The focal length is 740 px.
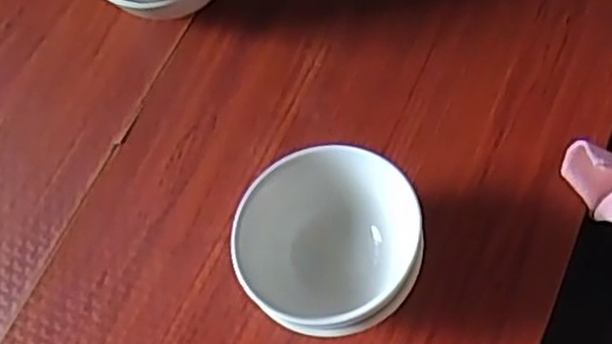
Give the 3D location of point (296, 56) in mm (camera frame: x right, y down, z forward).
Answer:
(-5, -79, 500)

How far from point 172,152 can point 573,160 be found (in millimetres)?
253

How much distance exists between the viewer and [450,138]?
464 millimetres

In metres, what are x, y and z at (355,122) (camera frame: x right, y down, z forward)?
(0.033, -0.032, 0.474)

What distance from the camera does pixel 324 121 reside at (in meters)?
0.48

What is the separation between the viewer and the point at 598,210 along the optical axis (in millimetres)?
437

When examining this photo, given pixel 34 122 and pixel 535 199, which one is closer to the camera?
pixel 535 199

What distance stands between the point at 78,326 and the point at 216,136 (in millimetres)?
140

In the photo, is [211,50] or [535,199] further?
[211,50]

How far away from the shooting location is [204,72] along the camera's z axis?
0.50m

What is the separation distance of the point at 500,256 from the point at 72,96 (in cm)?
29.9

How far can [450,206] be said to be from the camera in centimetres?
45.0

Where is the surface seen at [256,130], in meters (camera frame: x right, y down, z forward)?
(-0.031, -0.027, 0.487)

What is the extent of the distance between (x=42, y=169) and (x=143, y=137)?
0.215ft

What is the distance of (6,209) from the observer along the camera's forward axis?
19.23 inches

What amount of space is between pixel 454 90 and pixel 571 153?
0.09 metres

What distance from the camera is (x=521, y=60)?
0.48m

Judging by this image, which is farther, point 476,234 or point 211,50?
point 211,50

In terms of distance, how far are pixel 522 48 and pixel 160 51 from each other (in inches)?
9.64

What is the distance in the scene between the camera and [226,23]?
50.0cm

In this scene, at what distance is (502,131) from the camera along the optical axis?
1.524 ft
